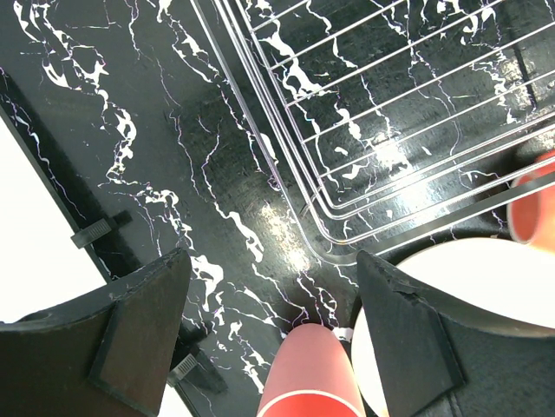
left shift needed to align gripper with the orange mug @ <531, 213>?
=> no
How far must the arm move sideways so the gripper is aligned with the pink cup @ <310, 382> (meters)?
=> 0.023 meters right
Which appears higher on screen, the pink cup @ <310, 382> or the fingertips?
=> the fingertips
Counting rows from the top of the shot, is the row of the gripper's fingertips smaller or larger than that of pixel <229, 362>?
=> smaller
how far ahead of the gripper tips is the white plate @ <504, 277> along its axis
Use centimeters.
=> 6.2 centimeters
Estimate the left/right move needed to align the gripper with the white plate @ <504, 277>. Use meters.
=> 0.194 meters right
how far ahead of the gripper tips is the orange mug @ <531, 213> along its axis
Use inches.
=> 2.9 inches
